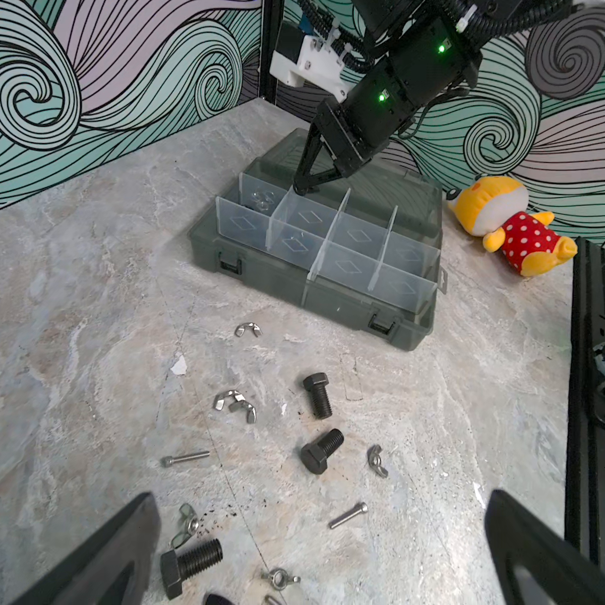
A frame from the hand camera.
Input: Operator question: how far should I jog the arm left/right and up/down to center on the thin screw seen at [358, 509] (centimetres)? Digits only. Positive means right and down.
Output: [+3, +19]
Input: how far from the black bolt seen at [317, 450] are the gripper tips right now
Measure in centimetres. Digits only.
Output: 21
Input: How far does the camera sit from the thin screw seen at [358, 509] (centimetres)? Digits only.
Output: 30
